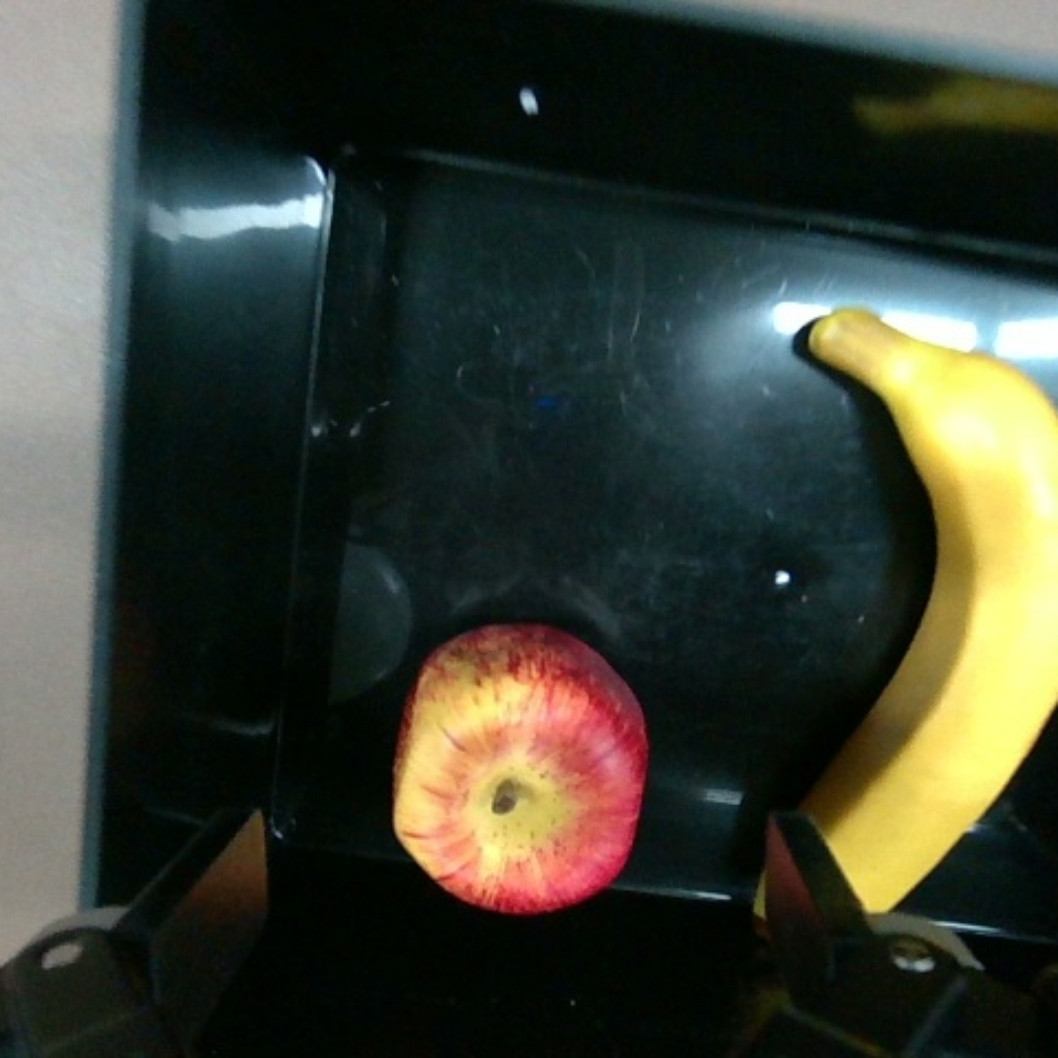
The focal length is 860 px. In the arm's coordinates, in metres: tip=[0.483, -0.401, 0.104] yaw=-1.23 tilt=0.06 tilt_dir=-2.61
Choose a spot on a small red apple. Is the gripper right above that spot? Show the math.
Small red apple: at (521, 768)
Going straight down, the gripper lands at: (524, 771)
Error right in the image ≈ -0.001 m
Error up in the image ≈ 0.001 m
Image right, in the arm's axes = (cos(yaw), sin(yaw)) = (cos(-1.23), sin(-1.23)) = (0.334, -0.942)
Image up, in the arm's axes = (-sin(yaw), cos(yaw)) = (0.942, 0.334)
Move = error right × image right + error up × image up = -0.001 × (0.334, -0.942) + 0.001 × (0.942, 0.334) = (0.001, 0.001) m
New position = tip + move = (0.483, -0.401) + (0.001, 0.001) = (0.484, -0.400) m
Length of the move = √(0.001² + 0.001²) = 0.001 m
Lined up (within 0.02 m)? 0.001 < 0.02, so yes
